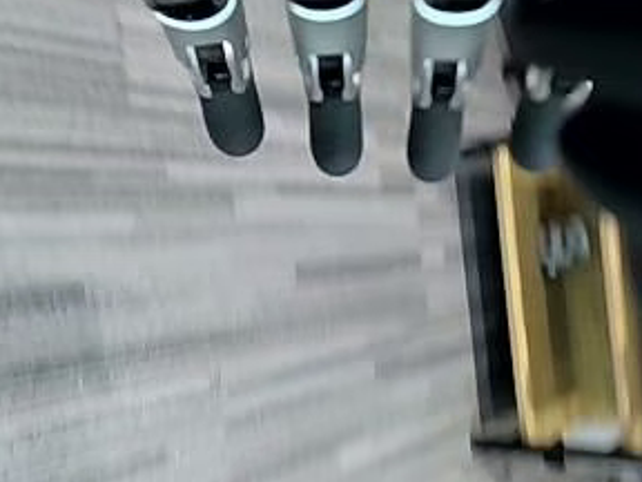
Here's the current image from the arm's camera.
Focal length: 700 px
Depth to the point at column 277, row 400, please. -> 91 cm.
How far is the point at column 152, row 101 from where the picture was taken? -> 82 cm.
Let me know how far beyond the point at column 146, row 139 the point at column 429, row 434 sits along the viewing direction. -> 32 cm.
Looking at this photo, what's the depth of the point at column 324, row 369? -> 97 cm.
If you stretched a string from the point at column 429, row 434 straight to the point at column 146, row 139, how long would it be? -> 64 cm.
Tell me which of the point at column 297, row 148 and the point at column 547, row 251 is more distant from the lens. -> The point at column 547, row 251.
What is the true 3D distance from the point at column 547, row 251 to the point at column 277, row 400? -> 60 cm.
